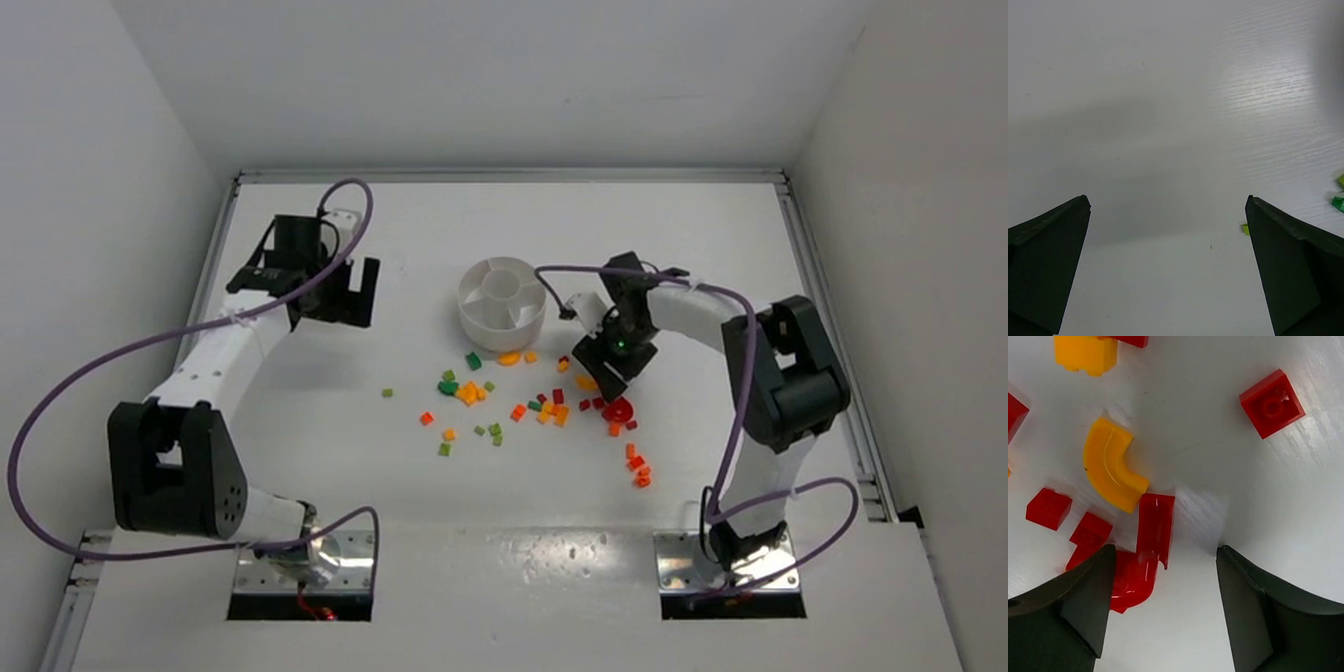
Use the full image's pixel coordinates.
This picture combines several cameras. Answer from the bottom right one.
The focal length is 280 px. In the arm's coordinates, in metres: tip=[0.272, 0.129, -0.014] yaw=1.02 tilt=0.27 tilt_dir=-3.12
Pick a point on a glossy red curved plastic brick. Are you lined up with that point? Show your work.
Glossy red curved plastic brick: at (1151, 530)
Spot straight below the gripper: (1165, 549)
Gap right in the picture ≈ -0.007 m
Gap up in the picture ≈ 0.013 m
Picture right, in the arm's axes = (cos(yaw), sin(yaw)) = (cos(1.02), sin(1.02)) = (0.523, 0.852)
Picture up, in the arm's axes = (-sin(yaw), cos(yaw)) = (-0.852, 0.523)
Move = gap right × picture right + gap up × picture up = -0.007 × (0.523, 0.852) + 0.013 × (-0.852, 0.523) = (-0.015, 0.001) m
New position = tip + move = (0.272, 0.129) + (-0.015, 0.001) = (0.257, 0.130) m
Length of the move = √((-0.015)² + 0.001²) = 0.015 m
Lined up (within 0.02 m)? 0.015 < 0.02, so yes
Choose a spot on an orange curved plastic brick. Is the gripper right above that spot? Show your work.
Orange curved plastic brick: at (1109, 462)
Spot straight below the gripper: (1165, 549)
Gap right in the picture ≈ -0.023 m
Gap up in the picture ≈ 0.051 m
Picture right, in the arm's axes = (cos(yaw), sin(yaw)) = (cos(1.02), sin(1.02)) = (0.523, 0.852)
Picture up, in the arm's axes = (-sin(yaw), cos(yaw)) = (-0.852, 0.523)
Move = gap right × picture right + gap up × picture up = -0.023 × (0.523, 0.852) + 0.051 × (-0.852, 0.523) = (-0.055, 0.007) m
New position = tip + move = (0.272, 0.129) + (-0.055, 0.007) = (0.217, 0.136) m
Length of the move = √((-0.055)² + 0.007²) = 0.055 m
Lined up (within 0.02 m)? 0.055 ≥ 0.02, so no
